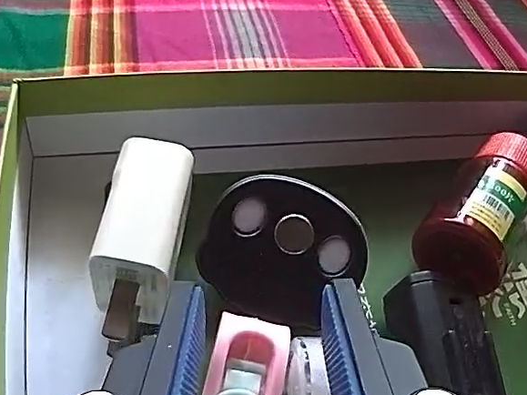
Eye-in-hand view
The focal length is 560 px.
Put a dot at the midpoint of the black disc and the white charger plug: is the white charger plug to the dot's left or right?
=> left
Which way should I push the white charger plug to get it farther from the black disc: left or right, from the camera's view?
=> left
